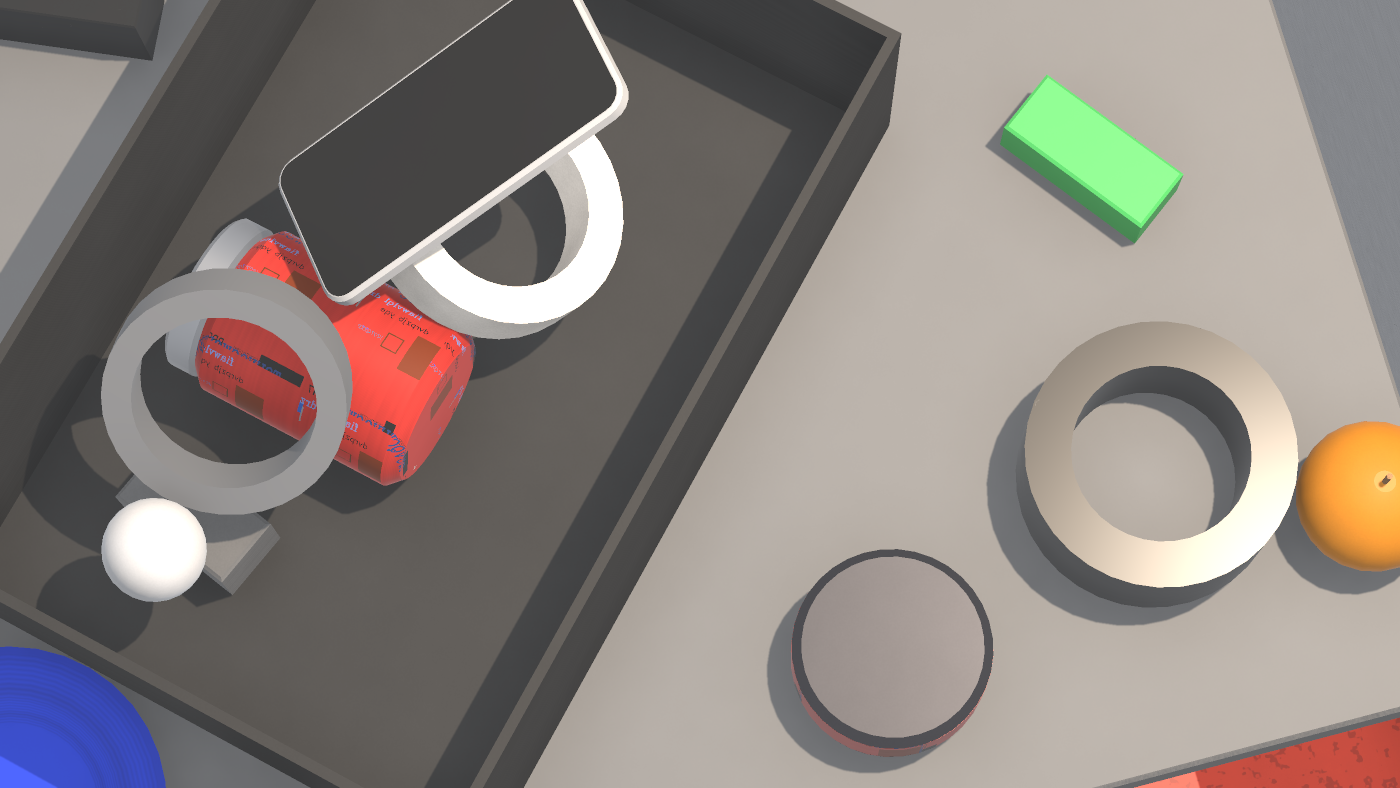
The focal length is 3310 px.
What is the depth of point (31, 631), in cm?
140.4
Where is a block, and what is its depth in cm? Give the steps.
Position in the image: (1090, 158)
Edge pixels: (1020, 107), (1160, 210)
Apparent size = sqrt((1160 - 1020)^2 + (210 - 107)^2) = 174 px
Physical size: about 7.6 cm
Depth = focal length * physical size / apparent size = 3310 * 7.6 / 174 = 144.6 cm
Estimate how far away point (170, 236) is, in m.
1.47
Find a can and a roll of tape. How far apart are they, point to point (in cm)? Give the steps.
Can: pixel (891, 652), depth: about 139.1 cm
Roll of tape: pixel (194, 471), depth: about 137.5 cm
Difference in the image plane: about 30.0 cm
Depth difference = 139.1 - 137.5 = 1.6 cm
Total distance = sqrt(difference in the image plane^2 + depth difference^2) = sqrt(30.0^2 + 1.6^2) = 30.0 cm
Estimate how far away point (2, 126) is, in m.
1.49
